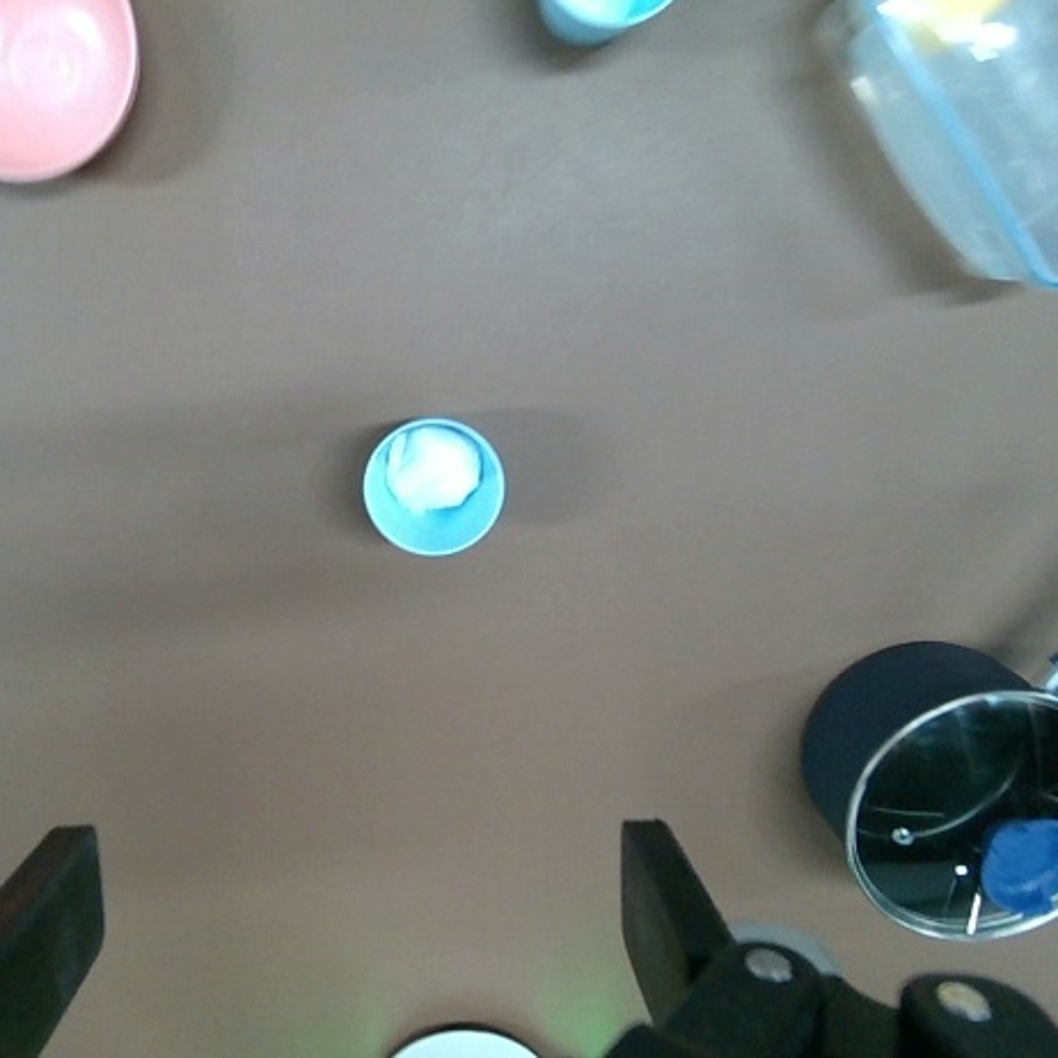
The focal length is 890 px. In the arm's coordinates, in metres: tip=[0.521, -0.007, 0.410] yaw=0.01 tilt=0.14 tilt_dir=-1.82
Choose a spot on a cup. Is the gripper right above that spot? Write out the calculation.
Cup: pixel (433, 475)
Going straight down, the gripper lands at: (419, 454)
Offset right in the picture ≈ 0.009 m
Offset up in the picture ≈ -0.013 m
Picture right, in the arm's axes = (cos(yaw), sin(yaw)) = (cos(0.01), sin(0.01)) = (1.000, 0.010)
Picture up, in the arm's axes = (-sin(yaw), cos(yaw)) = (-0.010, 1.000)
Move = offset right × picture right + offset up × picture up = 0.009 × (1.000, 0.010) + (-0.013) × (-0.010, 1.000) = (0.009, -0.013) m
New position = tip + move = (0.521, -0.007) + (0.009, -0.013) = (0.530, -0.020) m
Length of the move = √(0.009² + (-0.013)²) = 0.016 m
Lined up (within 0.02 m)? 0.016 < 0.02, so yes
